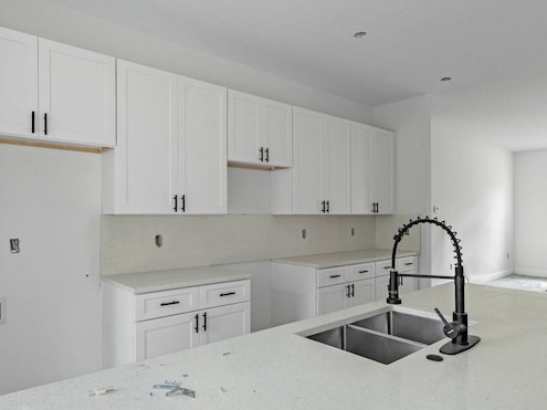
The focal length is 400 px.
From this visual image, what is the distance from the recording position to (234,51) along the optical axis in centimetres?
352

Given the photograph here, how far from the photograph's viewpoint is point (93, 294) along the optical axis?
2825mm

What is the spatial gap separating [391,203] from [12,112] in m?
4.17

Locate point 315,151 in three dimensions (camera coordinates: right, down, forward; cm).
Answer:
(42, -54, 406)

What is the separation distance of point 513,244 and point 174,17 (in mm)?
8916

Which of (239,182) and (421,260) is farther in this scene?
(421,260)

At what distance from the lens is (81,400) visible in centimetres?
99

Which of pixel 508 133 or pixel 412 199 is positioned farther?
pixel 508 133

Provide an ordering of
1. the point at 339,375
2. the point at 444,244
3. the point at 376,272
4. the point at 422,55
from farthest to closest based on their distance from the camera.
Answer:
the point at 444,244 > the point at 376,272 > the point at 422,55 > the point at 339,375

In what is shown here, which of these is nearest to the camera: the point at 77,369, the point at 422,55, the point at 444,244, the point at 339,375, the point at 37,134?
the point at 339,375

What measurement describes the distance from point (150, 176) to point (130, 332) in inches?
41.7

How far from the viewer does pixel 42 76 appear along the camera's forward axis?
2.32 meters

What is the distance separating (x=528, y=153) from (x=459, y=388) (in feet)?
30.6

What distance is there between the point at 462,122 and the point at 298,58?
3574 mm

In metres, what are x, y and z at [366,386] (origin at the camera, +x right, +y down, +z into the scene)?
(0.26, 0.51, 1.10)

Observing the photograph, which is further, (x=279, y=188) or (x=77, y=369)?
(x=279, y=188)

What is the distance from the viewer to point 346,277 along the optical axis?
396 centimetres

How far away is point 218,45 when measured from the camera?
3404 mm

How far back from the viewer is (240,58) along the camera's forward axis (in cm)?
368

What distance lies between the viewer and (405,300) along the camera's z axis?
7.01 ft

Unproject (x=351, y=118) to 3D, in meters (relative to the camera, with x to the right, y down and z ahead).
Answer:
(0.99, -1.09, 5.08)

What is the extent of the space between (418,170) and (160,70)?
3311mm

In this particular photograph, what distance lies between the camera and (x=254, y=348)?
139cm
